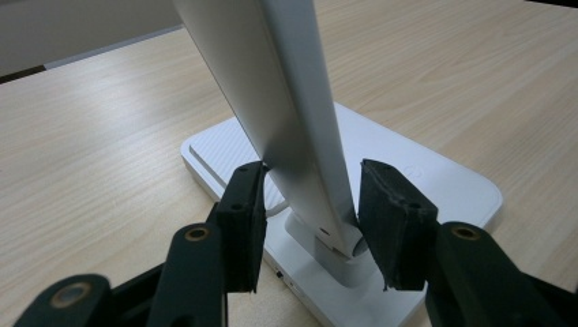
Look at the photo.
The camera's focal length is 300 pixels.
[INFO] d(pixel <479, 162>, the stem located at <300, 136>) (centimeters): 18.1
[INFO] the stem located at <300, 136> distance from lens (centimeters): 6.4
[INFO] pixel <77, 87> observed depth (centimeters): 33.1
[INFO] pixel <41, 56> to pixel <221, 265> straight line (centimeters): 167.0
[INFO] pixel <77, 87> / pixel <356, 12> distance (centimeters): 37.6
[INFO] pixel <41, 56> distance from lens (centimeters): 126.5
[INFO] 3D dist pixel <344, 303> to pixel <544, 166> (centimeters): 16.5
